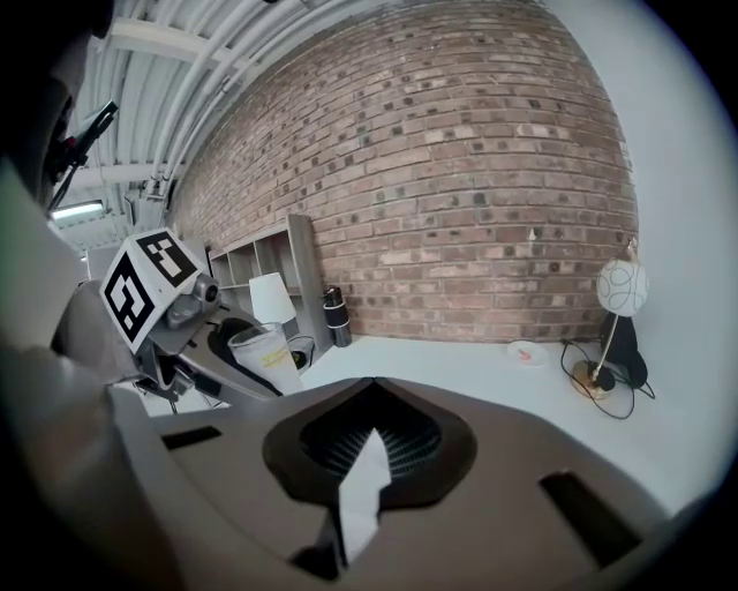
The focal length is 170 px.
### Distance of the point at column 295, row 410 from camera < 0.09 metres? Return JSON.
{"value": true}

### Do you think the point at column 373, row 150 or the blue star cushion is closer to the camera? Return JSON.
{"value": null}

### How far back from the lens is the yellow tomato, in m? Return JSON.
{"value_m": null}

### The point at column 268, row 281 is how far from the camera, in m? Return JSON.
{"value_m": 0.548}

